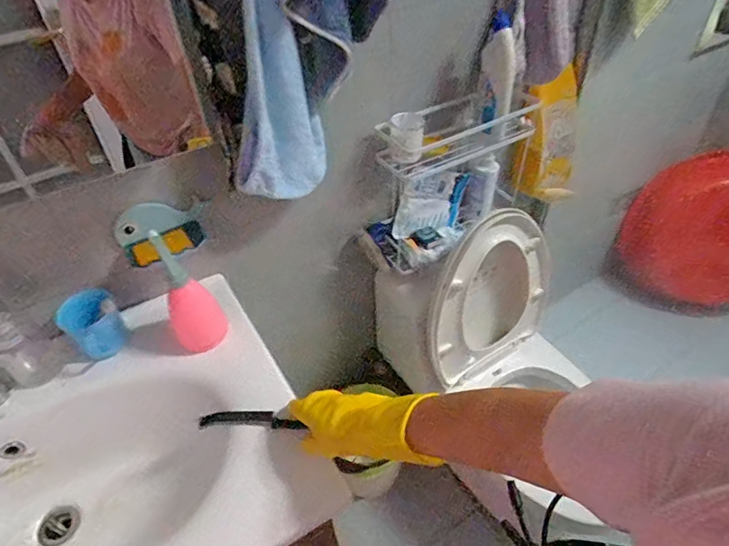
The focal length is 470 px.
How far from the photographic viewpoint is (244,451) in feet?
2.21

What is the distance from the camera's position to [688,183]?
1.63 meters

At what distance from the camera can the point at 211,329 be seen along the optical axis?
75.9 cm

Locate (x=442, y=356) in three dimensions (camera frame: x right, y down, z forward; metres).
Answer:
(0.179, 0.191, 1.076)

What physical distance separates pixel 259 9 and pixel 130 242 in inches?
16.29

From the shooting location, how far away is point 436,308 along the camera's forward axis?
106.3 cm

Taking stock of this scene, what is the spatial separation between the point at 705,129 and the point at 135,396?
174.2cm

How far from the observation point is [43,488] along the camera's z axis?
0.75 metres

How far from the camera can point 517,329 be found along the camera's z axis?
4.087ft

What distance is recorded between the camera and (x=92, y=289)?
0.75 metres

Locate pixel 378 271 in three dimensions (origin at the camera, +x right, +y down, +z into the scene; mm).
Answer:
(33, -2, 1076)

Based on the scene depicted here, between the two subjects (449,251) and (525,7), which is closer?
(525,7)

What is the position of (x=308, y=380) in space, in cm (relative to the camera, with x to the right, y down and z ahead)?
(-16.0, 30.9, 134.4)

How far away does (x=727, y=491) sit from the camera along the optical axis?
20.0cm

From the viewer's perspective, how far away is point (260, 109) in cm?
69.4

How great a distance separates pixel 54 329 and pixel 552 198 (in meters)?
1.17

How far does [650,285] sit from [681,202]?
0.36 metres

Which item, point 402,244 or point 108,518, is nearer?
point 108,518

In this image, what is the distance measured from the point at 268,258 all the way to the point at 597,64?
0.93m

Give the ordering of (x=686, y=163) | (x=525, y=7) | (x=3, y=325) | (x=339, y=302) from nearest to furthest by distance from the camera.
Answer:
1. (x=3, y=325)
2. (x=525, y=7)
3. (x=339, y=302)
4. (x=686, y=163)

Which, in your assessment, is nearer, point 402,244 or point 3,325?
point 3,325

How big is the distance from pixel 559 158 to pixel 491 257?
1.053 ft

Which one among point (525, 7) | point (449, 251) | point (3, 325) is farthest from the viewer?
point (449, 251)
